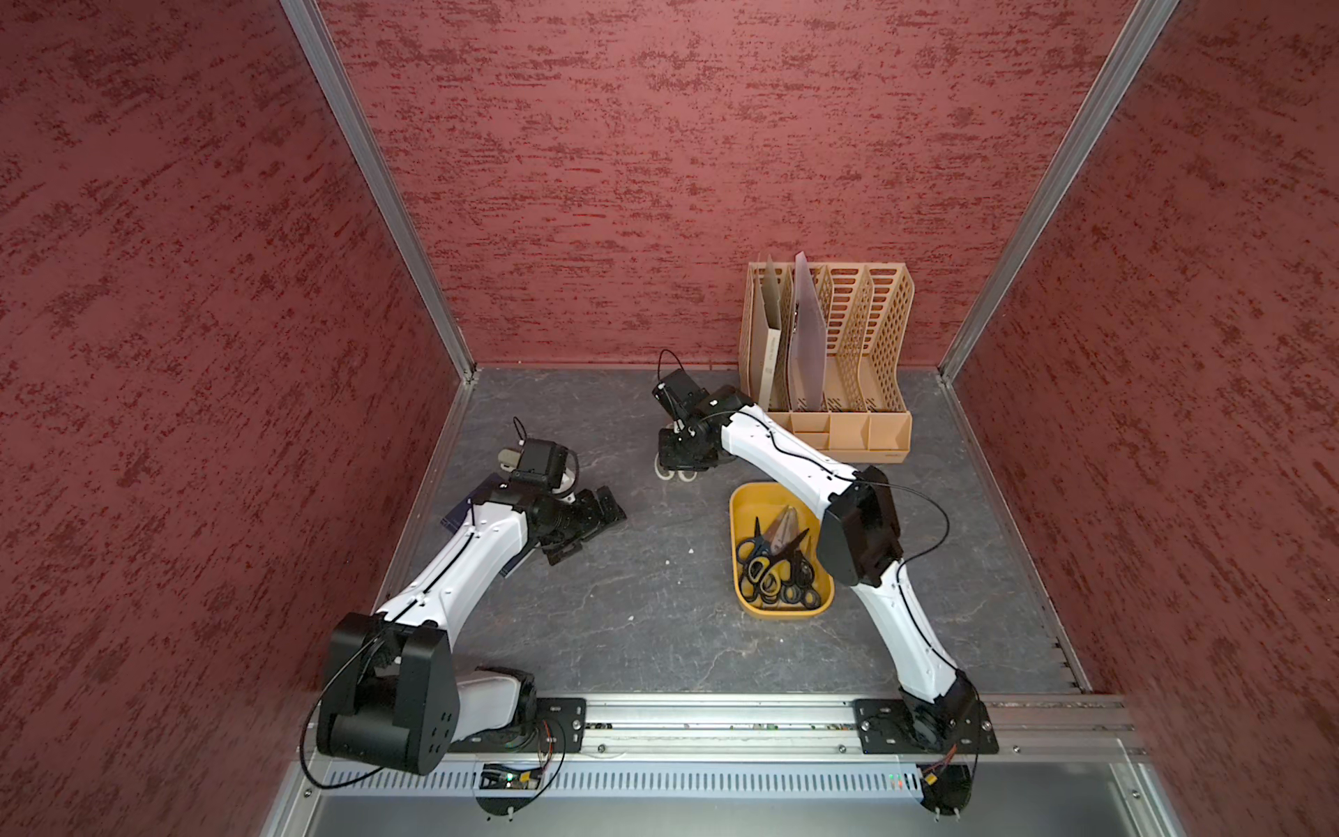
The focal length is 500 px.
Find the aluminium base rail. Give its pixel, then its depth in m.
(644, 724), 0.772 m
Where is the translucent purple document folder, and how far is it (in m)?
(808, 383), 1.190 m
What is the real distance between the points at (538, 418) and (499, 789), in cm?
67.2
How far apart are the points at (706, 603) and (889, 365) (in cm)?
65.1
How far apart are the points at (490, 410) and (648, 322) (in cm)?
41.5
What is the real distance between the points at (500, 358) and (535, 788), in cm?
90.2
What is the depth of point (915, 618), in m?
0.630
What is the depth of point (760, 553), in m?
0.909
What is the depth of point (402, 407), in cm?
99.7
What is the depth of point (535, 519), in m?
0.625
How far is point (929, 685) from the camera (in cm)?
64.0
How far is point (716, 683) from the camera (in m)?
0.795
